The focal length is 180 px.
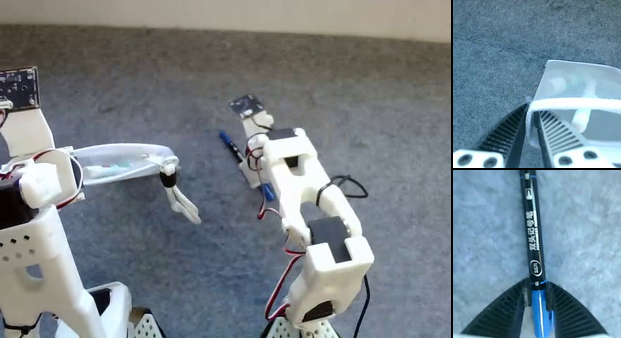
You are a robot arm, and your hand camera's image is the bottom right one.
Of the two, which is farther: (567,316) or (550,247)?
(550,247)

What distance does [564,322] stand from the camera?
8.9 cm

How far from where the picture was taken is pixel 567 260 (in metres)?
0.122

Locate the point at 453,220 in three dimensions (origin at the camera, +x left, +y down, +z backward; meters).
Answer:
(0.053, -0.022, -0.116)

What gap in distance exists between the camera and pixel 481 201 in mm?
113

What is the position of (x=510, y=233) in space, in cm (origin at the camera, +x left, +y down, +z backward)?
(1.7, -1.3, -11.8)

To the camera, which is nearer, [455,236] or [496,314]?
[496,314]

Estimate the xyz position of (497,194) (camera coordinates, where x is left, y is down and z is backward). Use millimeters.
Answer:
(25, -37, -112)

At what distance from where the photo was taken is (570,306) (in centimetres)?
9.7

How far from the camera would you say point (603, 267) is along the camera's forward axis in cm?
12.3

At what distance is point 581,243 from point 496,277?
0.209 feet

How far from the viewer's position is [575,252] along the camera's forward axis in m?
0.121

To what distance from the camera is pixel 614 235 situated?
117mm

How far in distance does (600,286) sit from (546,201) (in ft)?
0.234

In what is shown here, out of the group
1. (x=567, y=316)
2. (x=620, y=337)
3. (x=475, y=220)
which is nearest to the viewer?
(x=567, y=316)

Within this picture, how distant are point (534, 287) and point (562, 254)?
2.9cm

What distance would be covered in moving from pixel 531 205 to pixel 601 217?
0.153ft

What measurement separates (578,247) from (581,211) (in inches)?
0.96

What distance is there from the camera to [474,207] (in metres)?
0.114

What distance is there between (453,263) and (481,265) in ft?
0.062

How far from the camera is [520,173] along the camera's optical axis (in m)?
0.105

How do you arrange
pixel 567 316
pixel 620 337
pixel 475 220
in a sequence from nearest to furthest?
pixel 567 316
pixel 475 220
pixel 620 337

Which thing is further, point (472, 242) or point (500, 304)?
point (472, 242)
